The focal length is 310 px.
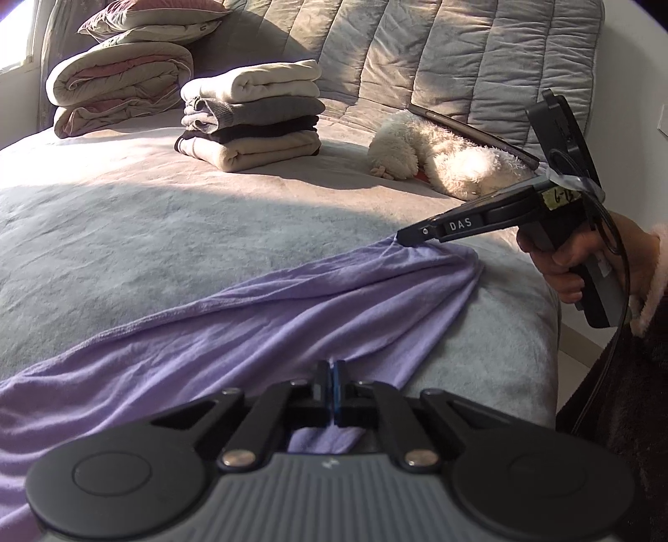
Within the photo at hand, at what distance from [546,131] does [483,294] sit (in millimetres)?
148

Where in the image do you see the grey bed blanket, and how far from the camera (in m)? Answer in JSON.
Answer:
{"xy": [125, 233], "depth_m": 0.247}

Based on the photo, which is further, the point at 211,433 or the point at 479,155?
the point at 479,155

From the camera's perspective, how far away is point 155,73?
68.9cm

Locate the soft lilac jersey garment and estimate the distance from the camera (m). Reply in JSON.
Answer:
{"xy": [250, 317], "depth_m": 0.189}

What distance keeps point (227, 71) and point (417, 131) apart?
0.753 metres

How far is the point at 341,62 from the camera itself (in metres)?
0.629

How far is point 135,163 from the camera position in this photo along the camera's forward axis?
1.292 feet

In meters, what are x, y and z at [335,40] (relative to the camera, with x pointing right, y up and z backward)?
(0.016, 0.661, -0.614)

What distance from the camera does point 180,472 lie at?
0.167 feet

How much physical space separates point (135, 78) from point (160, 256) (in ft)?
2.930

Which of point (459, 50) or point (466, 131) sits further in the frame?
point (459, 50)

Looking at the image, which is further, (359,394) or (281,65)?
(281,65)

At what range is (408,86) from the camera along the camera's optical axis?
1.899 ft

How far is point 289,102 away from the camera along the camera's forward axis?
398 millimetres

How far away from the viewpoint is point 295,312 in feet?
0.653

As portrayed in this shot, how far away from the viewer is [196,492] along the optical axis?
0.047 metres

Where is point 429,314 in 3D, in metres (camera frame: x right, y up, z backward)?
(0.072, -0.015, -0.217)

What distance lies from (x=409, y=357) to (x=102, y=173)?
489 millimetres
